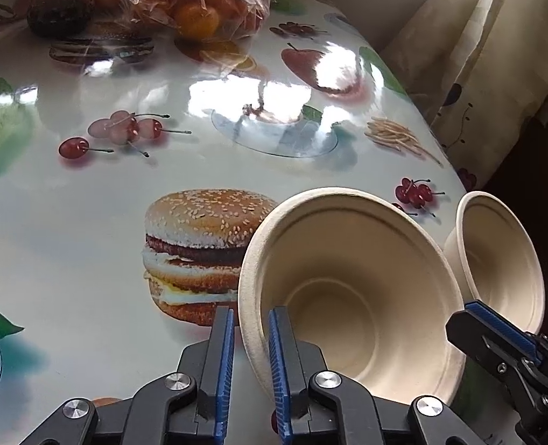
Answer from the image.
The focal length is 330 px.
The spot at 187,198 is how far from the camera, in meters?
It's about 0.189 m away.
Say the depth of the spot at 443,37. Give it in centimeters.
51.1 cm from the camera.
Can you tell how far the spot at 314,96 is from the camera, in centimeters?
Roughly 30.0 cm.
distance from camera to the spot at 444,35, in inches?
Close to 19.9 in.
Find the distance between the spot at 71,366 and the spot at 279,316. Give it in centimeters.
My estimate is 9.9 cm.
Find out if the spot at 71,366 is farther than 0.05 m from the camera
yes
